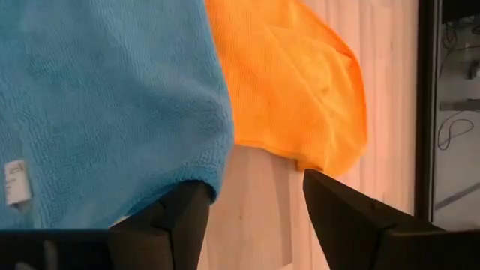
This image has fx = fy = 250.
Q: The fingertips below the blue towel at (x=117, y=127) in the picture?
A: Yes
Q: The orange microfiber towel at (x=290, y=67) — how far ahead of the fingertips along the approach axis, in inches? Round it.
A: 5 inches
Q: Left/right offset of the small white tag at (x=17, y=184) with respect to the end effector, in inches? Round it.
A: Left: 5 inches
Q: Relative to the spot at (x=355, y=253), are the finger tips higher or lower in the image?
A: Higher
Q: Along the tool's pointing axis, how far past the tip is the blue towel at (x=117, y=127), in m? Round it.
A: 0.04 metres
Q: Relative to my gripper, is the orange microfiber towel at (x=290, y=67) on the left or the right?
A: Right
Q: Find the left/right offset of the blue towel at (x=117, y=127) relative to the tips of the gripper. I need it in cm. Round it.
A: Left: 8 centimetres
